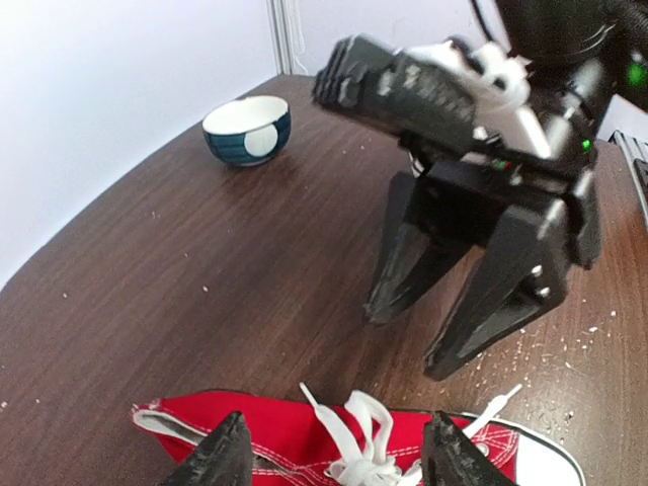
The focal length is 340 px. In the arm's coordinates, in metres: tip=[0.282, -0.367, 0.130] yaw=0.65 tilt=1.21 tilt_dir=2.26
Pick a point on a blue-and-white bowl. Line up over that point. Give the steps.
Blue-and-white bowl: at (246, 131)
Where the gripper would land: (348, 464)
Error right in the picture ≈ -0.104 m
Error up in the picture ≈ 0.314 m
Picture right, in the arm's axes = (cos(yaw), sin(yaw)) = (cos(0.65), sin(0.65)) = (0.796, 0.605)
Picture up, in the arm's axes = (-sin(yaw), cos(yaw)) = (-0.605, 0.796)
Move = error right · picture right + error up · picture up = -0.104 · (0.796, 0.605) + 0.314 · (-0.605, 0.796) = (-0.273, 0.187) m
Goal = tip + move = (0.282, -0.367) + (-0.273, 0.187) = (0.009, -0.180) m
Length of the move = √((-0.273)² + 0.187²) = 0.331 m
Lined up before the move (within 0.02 m)? 0.331 ≥ 0.02, so no
